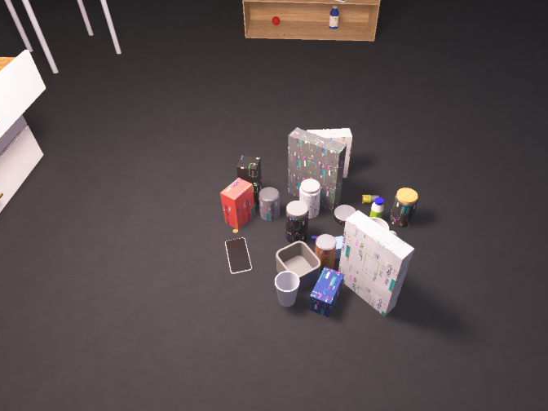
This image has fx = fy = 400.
The box seen at (316,165) lies at roughly 1.42 m from the camera.
Between the spot at pixel (294,276) and the bottle seen at (377,208), the one lying at greater depth is the bottle seen at (377,208).
Measured from the camera, the closer of the spot at pixel (282,278) and the spot at pixel (311,205) is the spot at pixel (282,278).
Between the spot at pixel (241,193) and the spot at pixel (64,81), the object deeper in the scene is the spot at pixel (64,81).
The jar seen at (311,196) sits 1.42 m from the camera.
